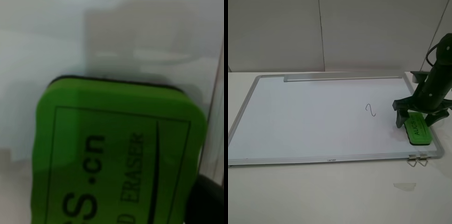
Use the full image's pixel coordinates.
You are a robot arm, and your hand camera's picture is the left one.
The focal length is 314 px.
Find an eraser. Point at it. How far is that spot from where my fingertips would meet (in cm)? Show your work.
Where the fingertips would meet: at (74, 191), depth ≈ 12.0 cm
Eraser: at (119, 169), depth ≈ 11.9 cm
Forward = object depth − fingertip depth = 11.9 − 12.0 = -0.1 cm
Right of the fingertips ≈ 1.7 cm
Down from the fingertips ≈ -0.9 cm
Total distance = √(forward² + right² + down²) = √((-0.1)² + 1.7² + (-0.9)²) = 1.9 cm
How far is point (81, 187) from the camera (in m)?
0.122
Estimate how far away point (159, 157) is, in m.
0.116
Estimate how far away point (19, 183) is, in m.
0.169
